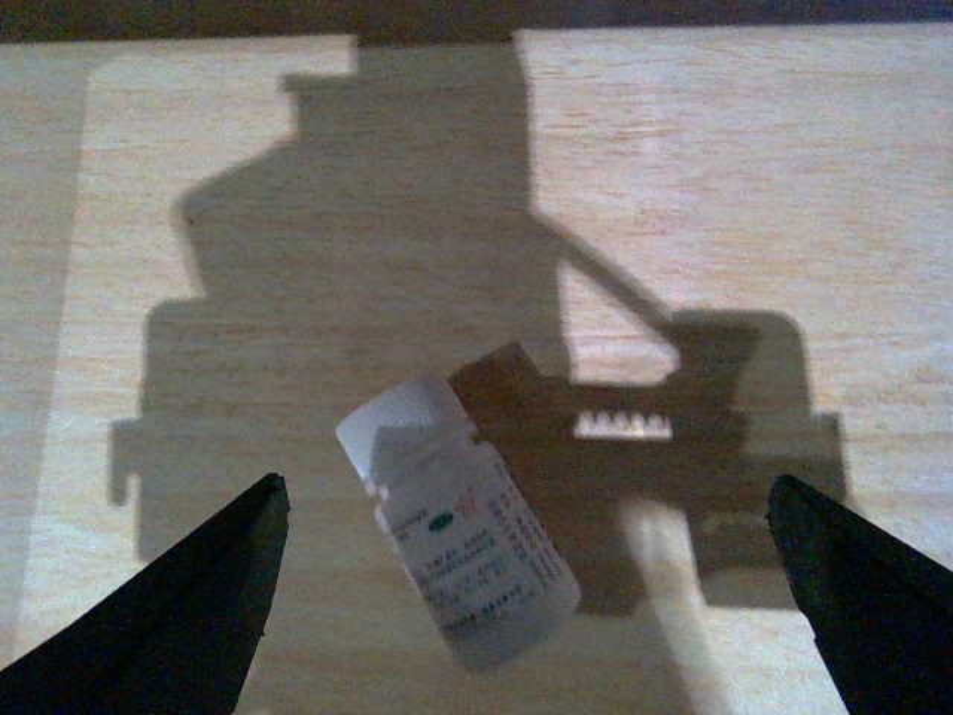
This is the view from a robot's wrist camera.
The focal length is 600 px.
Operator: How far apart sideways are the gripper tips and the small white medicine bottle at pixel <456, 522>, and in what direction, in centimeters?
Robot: Looks like 1.2 cm left.
